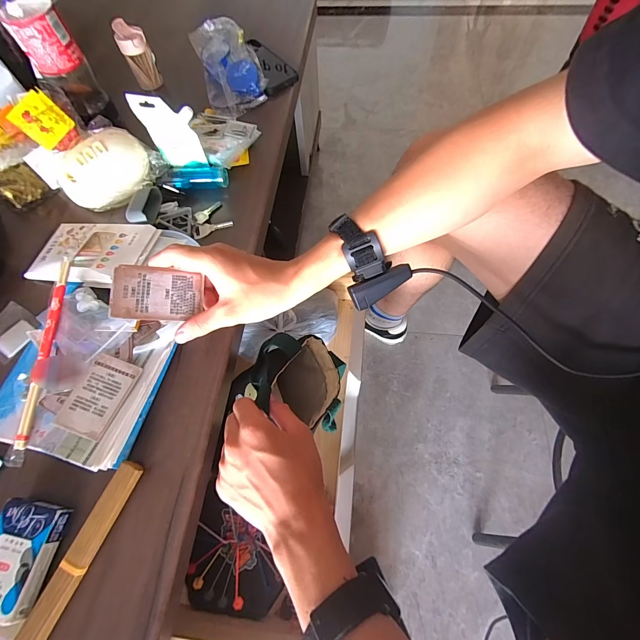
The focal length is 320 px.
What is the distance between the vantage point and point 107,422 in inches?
13.56

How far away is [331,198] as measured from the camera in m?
1.047

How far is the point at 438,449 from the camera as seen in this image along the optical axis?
0.737 meters

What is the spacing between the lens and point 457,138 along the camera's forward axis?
11.14 inches

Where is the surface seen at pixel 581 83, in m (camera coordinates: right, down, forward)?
(0.176, -0.159, 0.217)

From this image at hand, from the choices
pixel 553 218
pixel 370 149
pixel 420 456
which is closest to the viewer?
pixel 553 218

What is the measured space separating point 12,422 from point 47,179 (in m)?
0.376

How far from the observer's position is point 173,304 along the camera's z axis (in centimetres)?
33.2

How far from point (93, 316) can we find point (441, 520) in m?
0.745

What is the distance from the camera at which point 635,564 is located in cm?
28.1

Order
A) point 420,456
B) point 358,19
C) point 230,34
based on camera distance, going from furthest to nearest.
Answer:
point 358,19, point 420,456, point 230,34

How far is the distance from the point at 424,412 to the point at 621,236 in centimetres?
54.1

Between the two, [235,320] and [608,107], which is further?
[235,320]

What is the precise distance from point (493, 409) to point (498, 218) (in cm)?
58.2

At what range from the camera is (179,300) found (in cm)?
33.5

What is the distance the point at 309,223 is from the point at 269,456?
0.865m

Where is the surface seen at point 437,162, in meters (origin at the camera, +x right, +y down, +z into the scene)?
(0.105, -0.140, 0.287)

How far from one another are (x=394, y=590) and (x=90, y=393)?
668 mm

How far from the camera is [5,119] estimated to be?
446mm

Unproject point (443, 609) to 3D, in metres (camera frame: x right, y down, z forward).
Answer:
(0.238, 0.559, 0.624)

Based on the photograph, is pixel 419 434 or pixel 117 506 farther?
pixel 419 434

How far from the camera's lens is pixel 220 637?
385 mm

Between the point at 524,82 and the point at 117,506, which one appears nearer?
the point at 117,506
